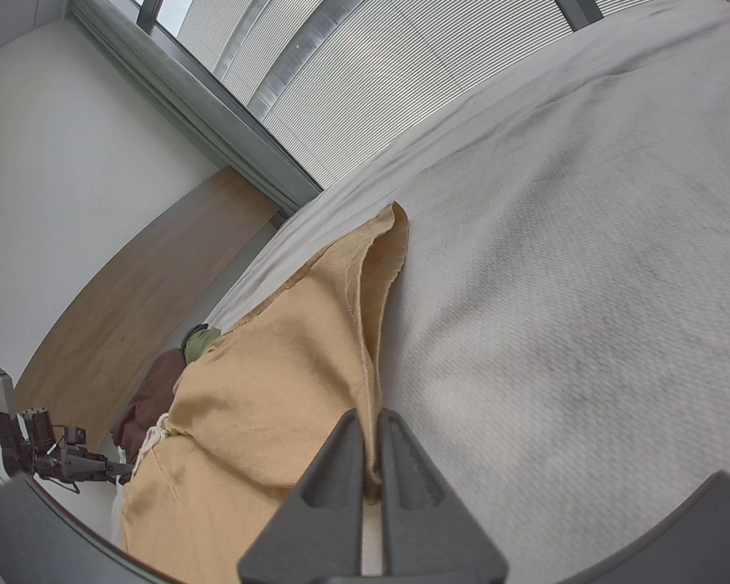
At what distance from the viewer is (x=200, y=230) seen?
40.59 inches

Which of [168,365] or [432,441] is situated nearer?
[432,441]

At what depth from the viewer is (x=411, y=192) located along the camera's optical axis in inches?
10.85

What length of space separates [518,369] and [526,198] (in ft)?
0.35

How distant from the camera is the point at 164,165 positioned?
1003mm

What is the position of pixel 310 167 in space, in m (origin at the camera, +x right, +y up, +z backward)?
(-0.286, 0.643, -1.214)

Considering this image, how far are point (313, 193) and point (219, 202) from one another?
0.49 metres

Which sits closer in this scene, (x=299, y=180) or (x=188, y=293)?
(x=188, y=293)

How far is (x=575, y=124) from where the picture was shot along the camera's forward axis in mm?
135

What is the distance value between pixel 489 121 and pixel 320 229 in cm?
35.2

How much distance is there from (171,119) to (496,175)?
1.71 m

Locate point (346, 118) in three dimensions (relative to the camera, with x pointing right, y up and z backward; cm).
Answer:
(-8.4, 76.2, -97.1)

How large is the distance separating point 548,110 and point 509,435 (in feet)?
0.94

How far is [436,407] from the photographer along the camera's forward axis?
90 mm

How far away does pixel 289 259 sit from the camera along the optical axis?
51.3 cm

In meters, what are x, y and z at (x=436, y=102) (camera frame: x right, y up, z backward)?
(0.279, 0.734, -0.809)

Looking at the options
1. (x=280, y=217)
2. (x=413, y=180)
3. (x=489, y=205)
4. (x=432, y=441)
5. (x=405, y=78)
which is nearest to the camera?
(x=432, y=441)

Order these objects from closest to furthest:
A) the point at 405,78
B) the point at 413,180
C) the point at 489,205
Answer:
the point at 489,205, the point at 413,180, the point at 405,78

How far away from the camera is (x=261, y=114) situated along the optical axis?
1.07 m

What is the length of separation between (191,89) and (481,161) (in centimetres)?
145.0

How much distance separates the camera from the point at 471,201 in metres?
0.17

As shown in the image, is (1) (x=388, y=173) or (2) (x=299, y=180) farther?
(2) (x=299, y=180)

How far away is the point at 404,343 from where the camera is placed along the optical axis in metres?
0.13
